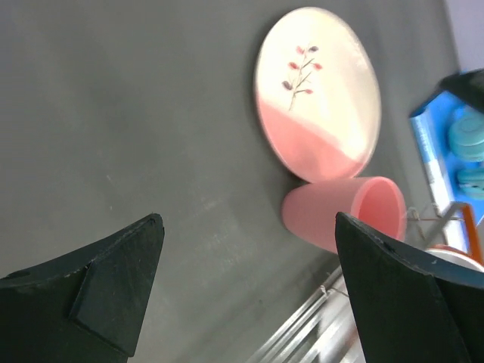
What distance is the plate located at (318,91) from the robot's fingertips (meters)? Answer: 0.259
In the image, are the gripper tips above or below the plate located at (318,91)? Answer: below
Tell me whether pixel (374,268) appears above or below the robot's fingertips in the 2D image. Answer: below
